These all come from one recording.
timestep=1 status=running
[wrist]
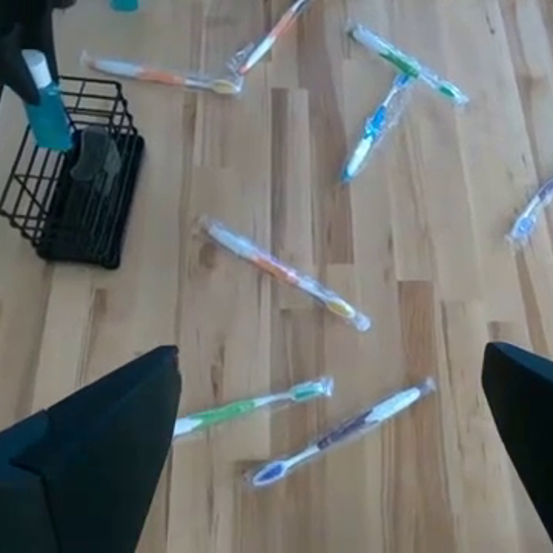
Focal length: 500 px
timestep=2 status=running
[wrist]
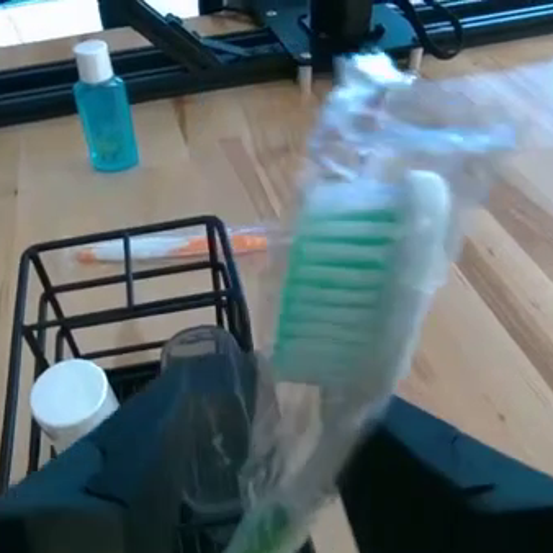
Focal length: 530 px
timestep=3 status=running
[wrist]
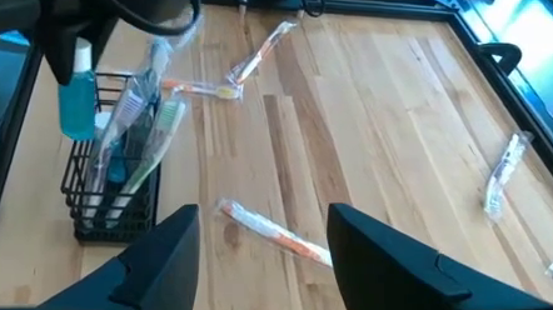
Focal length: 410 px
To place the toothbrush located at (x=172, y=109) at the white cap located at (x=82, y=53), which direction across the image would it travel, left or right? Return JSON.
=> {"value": "left"}
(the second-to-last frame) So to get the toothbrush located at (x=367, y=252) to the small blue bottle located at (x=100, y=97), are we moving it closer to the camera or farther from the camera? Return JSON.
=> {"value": "farther"}
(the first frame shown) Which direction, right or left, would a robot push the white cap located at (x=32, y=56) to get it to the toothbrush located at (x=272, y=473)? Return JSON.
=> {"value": "right"}
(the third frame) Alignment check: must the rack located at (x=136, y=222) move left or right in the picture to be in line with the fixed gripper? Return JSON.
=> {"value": "right"}
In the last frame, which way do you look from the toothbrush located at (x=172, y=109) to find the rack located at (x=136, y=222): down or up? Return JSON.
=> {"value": "down"}
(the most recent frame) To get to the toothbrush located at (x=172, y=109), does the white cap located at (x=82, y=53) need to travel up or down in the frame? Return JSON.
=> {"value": "down"}
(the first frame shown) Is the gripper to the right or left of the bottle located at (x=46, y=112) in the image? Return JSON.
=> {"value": "right"}
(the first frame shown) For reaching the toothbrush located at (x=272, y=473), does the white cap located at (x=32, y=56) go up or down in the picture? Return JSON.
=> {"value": "down"}
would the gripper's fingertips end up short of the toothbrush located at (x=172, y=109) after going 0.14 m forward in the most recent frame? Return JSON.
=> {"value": true}
